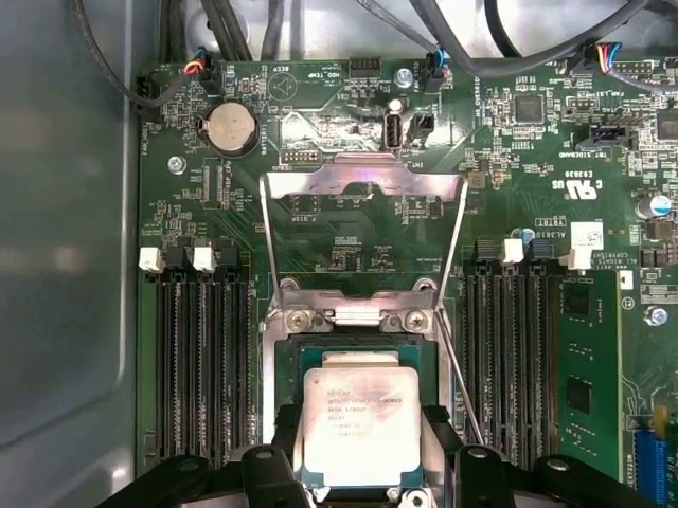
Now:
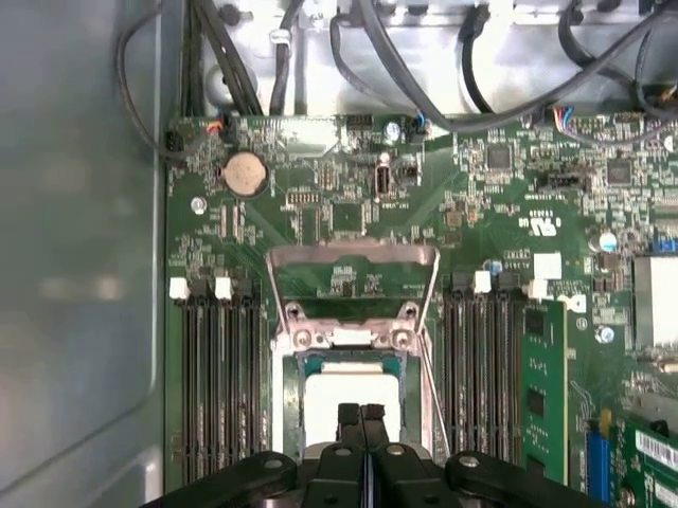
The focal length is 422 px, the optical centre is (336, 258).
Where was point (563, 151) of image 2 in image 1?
[604, 101]
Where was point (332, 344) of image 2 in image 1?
[333, 326]
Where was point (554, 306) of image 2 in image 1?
[603, 277]
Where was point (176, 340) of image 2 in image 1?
[149, 322]
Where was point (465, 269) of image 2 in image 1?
[491, 238]
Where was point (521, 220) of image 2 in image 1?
[555, 182]
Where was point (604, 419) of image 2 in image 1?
[657, 416]
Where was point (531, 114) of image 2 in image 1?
[566, 58]
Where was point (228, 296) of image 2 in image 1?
[209, 268]
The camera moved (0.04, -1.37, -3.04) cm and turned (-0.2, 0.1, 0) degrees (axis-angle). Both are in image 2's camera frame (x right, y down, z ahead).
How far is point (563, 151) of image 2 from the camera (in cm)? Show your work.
Same point in image 1: (604, 101)
Lens distortion: small
Corrected for the turn = (604, 101) rotated by (0.2, -0.1, 0) degrees = (603, 99)
Parallax in y = 99 - 151 = -52 px
Pixels from centre = 99 - 258 = -159 px
Depth = (focal length * move down - pixels from centre * move ahead) / parallax = (422 * (-1.37) - (-159) * (-3.04)) / (-52) = (-578.14 - 483.36) / (-52) = -1061.5 / (-52) = 20.4 cm
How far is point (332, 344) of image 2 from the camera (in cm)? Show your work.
Same point in image 1: (333, 326)
Lens distortion: small
Corrected for the turn = (333, 326) rotated by (0.2, -0.1, 0) degrees = (332, 324)
Parallax in y = 324 - 344 = -20 px
Pixels from centre = 324 - 258 = 66 px
Depth = (focal length * move down - pixels from centre * move ahead) / parallax = (422 * (-1.37) - 66 * (-3.04)) / (-20) = (-578.14 - (-200.64)) / (-20) = -377.5 / (-20) = 18.9 cm
